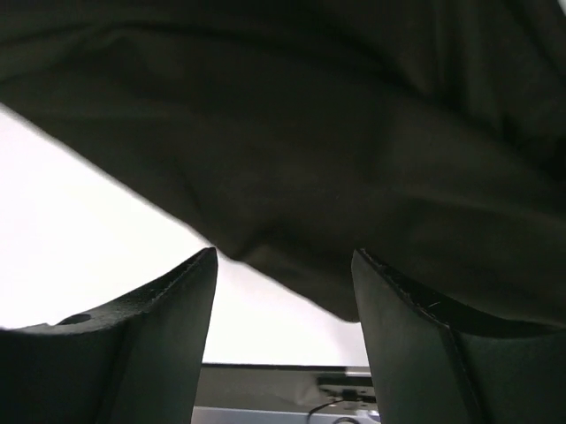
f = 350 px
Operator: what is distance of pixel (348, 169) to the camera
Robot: 0.184 metres.
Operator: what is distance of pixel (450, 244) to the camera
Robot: 0.212 metres.
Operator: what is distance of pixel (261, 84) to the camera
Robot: 0.162 metres.
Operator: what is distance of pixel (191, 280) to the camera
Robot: 0.109 metres.
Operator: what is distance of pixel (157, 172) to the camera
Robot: 0.203 metres.
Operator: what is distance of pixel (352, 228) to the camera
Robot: 0.215 metres.
